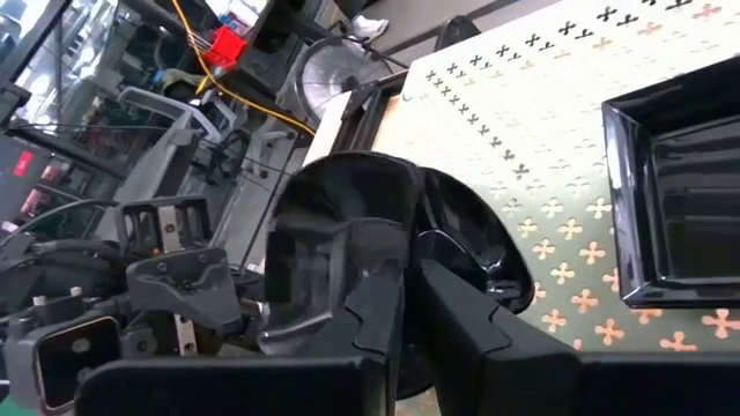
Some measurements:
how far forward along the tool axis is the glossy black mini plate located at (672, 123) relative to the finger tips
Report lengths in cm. 1.3 cm
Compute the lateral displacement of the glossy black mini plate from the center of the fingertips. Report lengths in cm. 7.4 cm to the right
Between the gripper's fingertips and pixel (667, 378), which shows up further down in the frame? pixel (667, 378)
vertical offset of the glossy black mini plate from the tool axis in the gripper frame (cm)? 4.1 cm up
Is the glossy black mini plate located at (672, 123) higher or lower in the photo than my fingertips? higher
